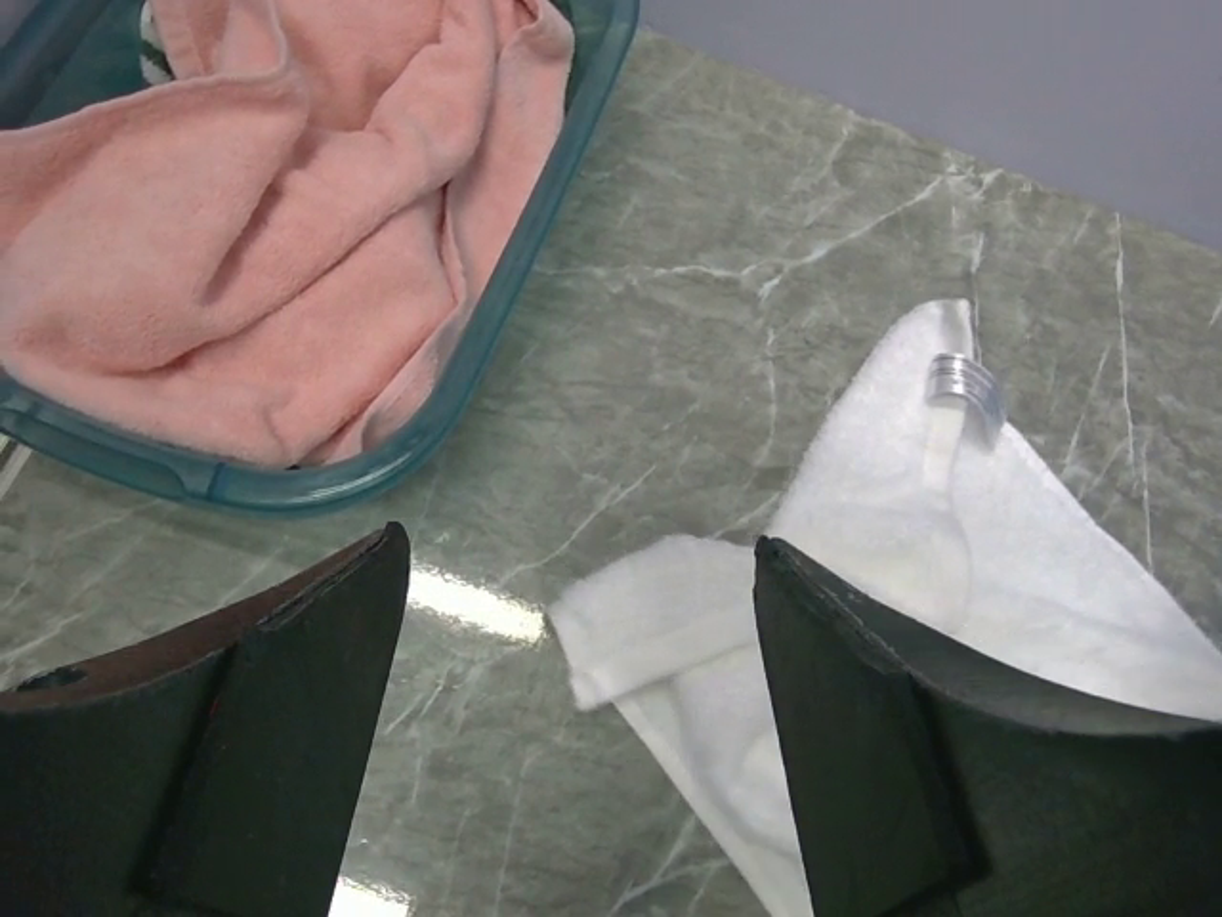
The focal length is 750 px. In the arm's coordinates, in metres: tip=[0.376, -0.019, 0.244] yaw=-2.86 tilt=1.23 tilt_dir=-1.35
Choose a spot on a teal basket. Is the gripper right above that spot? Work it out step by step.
Teal basket: pixel (69, 56)
Spot straight below the gripper: (521, 657)
Gap right in the picture ≈ -0.228 m
Gap up in the picture ≈ 0.260 m
Picture right, in the arm's axes = (cos(yaw), sin(yaw)) = (cos(-2.86), sin(-2.86)) = (-0.961, -0.278)
Picture up, in the arm's axes = (-sin(yaw), cos(yaw)) = (0.278, -0.961)
Move = gap right · picture right + gap up · picture up = -0.228 · (-0.961, -0.278) + 0.260 · (0.278, -0.961) = (0.291, -0.186) m
Goal = tip + move = (0.376, -0.019) + (0.291, -0.186) = (0.667, -0.205) m
Length of the move = √(0.291² + (-0.186)²) = 0.345 m
Lined up (within 0.02 m)? 0.345 ≥ 0.02, so no
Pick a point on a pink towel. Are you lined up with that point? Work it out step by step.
Pink towel: pixel (252, 247)
Spot straight below the gripper: (521, 657)
Gap right in the picture ≈ -0.130 m
Gap up in the picture ≈ 0.165 m
Picture right, in the arm's axes = (cos(yaw), sin(yaw)) = (cos(-2.86), sin(-2.86)) = (-0.961, -0.278)
Picture up, in the arm's axes = (-sin(yaw), cos(yaw)) = (0.278, -0.961)
Move = gap right · picture right + gap up · picture up = -0.130 · (-0.961, -0.278) + 0.165 · (0.278, -0.961) = (0.171, -0.122) m
Goal = tip + move = (0.376, -0.019) + (0.171, -0.122) = (0.547, -0.141) m
Length of the move = √(0.171² + (-0.122)²) = 0.210 m
Lined up (within 0.02 m)? 0.210 ≥ 0.02, so no
